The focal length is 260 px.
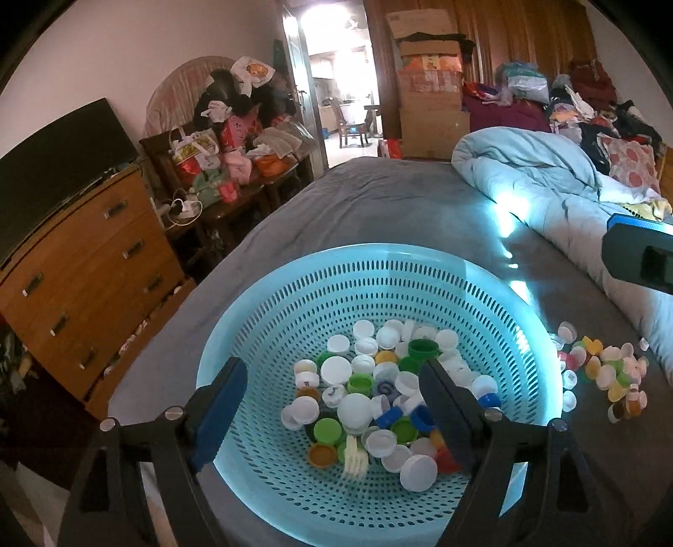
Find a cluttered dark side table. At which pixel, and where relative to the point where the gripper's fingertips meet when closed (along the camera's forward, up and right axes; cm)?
[235, 168], offset (119.7, 75.0, -57.2)

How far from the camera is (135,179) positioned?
28.43 inches

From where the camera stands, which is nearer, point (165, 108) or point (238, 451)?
point (238, 451)

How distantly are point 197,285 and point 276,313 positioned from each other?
977mm

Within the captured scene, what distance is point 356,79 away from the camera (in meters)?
3.580

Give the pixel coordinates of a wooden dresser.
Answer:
(83, 269)

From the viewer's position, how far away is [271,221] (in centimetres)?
68.5

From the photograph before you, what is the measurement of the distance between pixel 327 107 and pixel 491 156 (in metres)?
4.380

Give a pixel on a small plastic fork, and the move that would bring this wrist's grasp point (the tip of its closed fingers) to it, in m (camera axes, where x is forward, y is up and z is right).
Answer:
(355, 459), offset (0.085, -0.132, 0.023)

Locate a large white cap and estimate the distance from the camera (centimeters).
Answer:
(354,410), 24.5 centimeters

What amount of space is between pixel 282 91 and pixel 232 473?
222.5 centimetres

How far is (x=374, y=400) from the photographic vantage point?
245 mm

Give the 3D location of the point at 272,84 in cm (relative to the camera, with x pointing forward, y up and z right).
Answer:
(143.9, 153.3, -44.5)

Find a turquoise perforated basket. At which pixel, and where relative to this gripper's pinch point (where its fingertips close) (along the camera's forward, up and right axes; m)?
(378,253), offset (0.211, 0.085, 0.063)

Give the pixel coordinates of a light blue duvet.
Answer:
[547,177]

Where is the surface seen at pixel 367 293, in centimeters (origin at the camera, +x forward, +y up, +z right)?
(36.2, -0.4, 5.0)

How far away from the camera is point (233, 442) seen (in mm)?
165

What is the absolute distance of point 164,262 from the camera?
0.944 meters

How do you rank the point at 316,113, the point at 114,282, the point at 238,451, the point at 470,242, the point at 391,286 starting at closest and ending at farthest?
the point at 238,451, the point at 391,286, the point at 470,242, the point at 114,282, the point at 316,113

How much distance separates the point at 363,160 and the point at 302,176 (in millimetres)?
916

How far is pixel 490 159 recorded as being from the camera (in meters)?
0.690

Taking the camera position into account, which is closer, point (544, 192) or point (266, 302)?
point (266, 302)

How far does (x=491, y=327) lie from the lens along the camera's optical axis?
0.269 m
